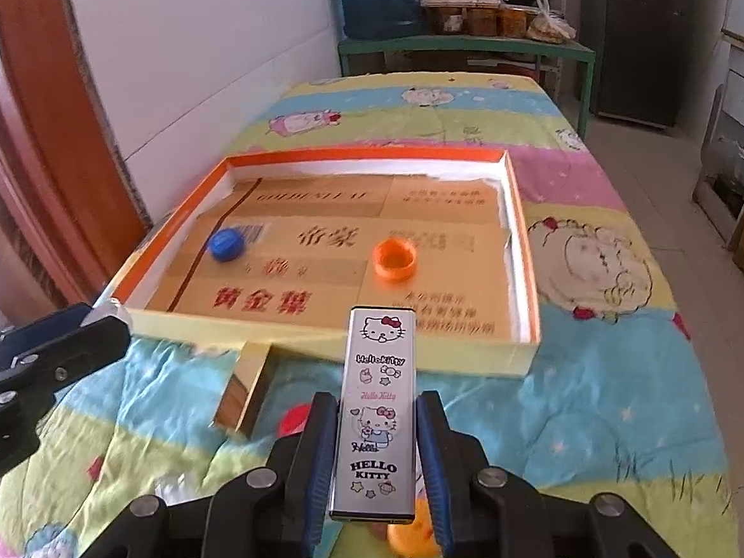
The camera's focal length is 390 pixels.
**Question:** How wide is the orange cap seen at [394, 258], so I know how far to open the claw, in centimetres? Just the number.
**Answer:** 3.1

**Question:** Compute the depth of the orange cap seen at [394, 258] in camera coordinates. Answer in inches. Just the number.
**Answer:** 11.1

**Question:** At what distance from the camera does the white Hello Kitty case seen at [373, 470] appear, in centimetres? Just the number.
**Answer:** 10.6

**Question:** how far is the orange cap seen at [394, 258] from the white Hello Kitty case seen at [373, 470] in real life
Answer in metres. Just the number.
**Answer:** 0.194

